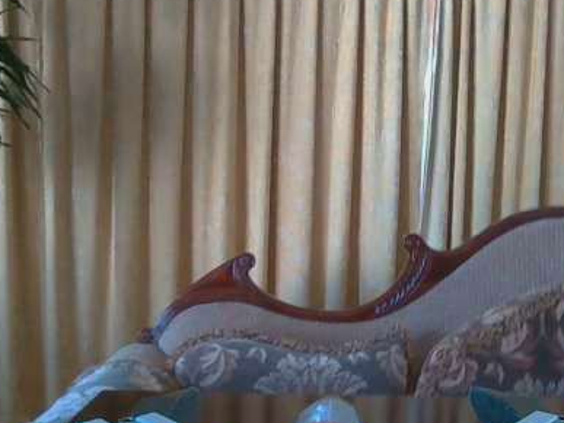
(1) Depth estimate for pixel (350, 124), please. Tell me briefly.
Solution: It's roughly 7.9 feet from the lens.
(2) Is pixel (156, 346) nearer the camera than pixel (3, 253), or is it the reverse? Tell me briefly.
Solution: Pixel (156, 346) is closer to the camera.
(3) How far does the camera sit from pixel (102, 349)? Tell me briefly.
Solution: Its depth is about 8.0 feet.
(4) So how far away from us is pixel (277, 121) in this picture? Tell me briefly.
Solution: Somewhere near 7.9 feet.
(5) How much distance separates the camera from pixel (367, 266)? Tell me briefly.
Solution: 7.9 feet from the camera.
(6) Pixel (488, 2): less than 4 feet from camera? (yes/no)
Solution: no
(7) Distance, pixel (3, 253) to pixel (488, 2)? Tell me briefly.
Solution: They're about 7.4 feet apart.
